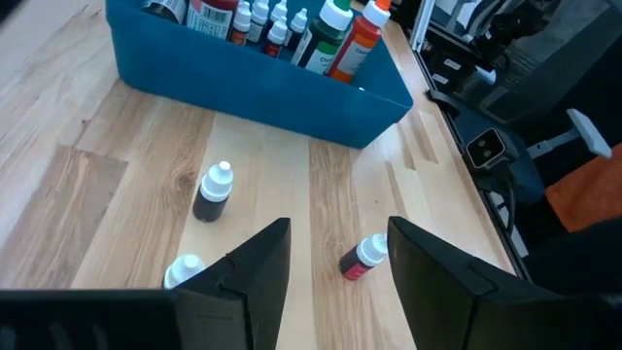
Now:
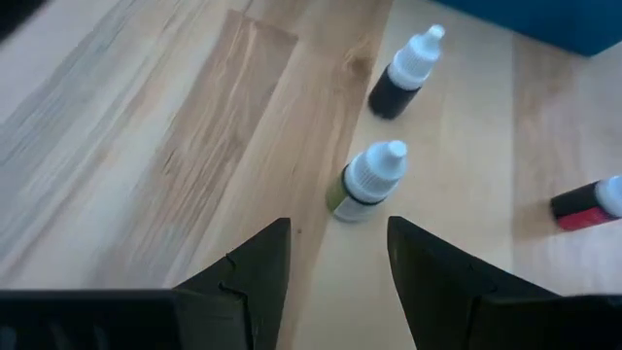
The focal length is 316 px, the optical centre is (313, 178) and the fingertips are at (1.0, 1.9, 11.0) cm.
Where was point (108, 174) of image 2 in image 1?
out of view
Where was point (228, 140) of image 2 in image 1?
[58, 268]
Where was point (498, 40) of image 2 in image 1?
[298, 142]
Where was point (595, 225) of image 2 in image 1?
[363, 273]
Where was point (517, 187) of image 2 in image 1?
[315, 254]
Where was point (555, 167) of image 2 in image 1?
[341, 235]
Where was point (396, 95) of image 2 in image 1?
[211, 205]
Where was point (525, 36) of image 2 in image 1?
[315, 138]
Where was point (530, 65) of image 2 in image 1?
[321, 159]
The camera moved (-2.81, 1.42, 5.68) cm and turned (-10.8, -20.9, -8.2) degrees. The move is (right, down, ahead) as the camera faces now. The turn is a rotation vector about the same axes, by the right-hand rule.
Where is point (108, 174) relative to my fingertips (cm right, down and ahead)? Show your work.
In image 1: out of view, so can't triangulate
Depth by eye ~ 12.2 cm
Right of the camera = (x - centre x) * depth / focal length = (108 - 313) * 12.2 / 316 = -7.9 cm
Down from the camera = (y - centre y) * depth / focal length = (174 - 178) * 12.2 / 316 = -0.2 cm
Offset = (right, down, depth) - fingertips = (-7.9, -0.2, 12.2) - (1.0, 1.9, 11.0) = (-8.9, -2.1, 1.2) cm
If I closed now, would that point be between the fingertips? no
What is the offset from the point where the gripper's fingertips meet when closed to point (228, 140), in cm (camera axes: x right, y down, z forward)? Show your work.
In image 1: (58, 268)
Lens distortion: small
Corrected for the turn = (58, 268) rotated by (10.8, 20.9, 8.2) degrees = (210, 173)
Disparity in y = 173 - 140 = 33 px
Pixels from centre = 173 - 178 = -5 px
Depth = (focal length * move down - pixels from centre * move ahead) / disparity = (316 * 1.42 - (-5) * 5.68) / 33 = (448.72 - (-28.4)) / 33 = 477.12 / 33 = 14.5 cm
Right of the camera = (x - centre x) * depth / focal length = (228 - 313) * 14.5 / 316 = -3.9 cm
Down from the camera = (y - centre y) * depth / focal length = (140 - 178) * 14.5 / 316 = -1.7 cm
Offset = (right, down, depth) - fingertips = (-3.9, -1.7, 14.5) - (1.0, 1.9, 11.0) = (-4.9, -3.6, 3.5) cm
If I closed now, would that point be between the fingertips? no
